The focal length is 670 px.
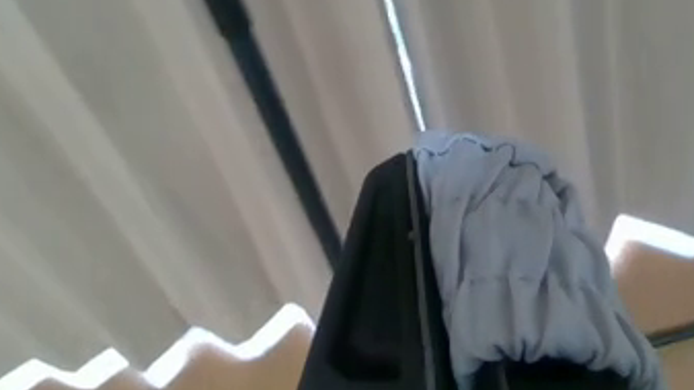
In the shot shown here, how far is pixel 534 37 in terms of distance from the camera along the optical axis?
0.82 meters

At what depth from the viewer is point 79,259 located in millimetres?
1080

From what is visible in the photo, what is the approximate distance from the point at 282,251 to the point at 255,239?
0.180 feet

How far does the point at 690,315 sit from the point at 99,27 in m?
0.94

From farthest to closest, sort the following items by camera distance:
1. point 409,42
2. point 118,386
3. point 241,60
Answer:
1. point 118,386
2. point 409,42
3. point 241,60

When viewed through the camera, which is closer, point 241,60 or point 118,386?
point 241,60

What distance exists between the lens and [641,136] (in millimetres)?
963

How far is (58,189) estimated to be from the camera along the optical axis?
3.266 feet

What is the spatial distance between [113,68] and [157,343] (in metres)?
0.60

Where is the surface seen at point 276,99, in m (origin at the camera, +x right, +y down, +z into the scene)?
(-0.055, -0.075, 0.527)

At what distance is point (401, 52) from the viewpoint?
0.81 metres

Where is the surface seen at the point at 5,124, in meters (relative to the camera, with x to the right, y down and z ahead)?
(-0.451, -0.094, 0.906)

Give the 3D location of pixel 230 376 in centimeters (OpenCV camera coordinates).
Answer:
(-20.7, 32.2, 120.0)

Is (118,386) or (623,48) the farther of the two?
(118,386)

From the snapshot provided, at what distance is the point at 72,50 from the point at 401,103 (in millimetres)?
396

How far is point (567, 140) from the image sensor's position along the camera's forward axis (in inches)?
36.76

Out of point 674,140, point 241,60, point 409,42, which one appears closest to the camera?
point 241,60

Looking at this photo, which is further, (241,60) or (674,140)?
(674,140)

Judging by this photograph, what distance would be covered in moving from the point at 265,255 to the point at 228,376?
0.26 m

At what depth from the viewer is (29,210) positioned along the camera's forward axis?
3.273 ft

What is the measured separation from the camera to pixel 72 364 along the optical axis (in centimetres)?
127.1

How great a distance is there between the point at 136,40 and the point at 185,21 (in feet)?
0.31

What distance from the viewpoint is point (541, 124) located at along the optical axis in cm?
92.3
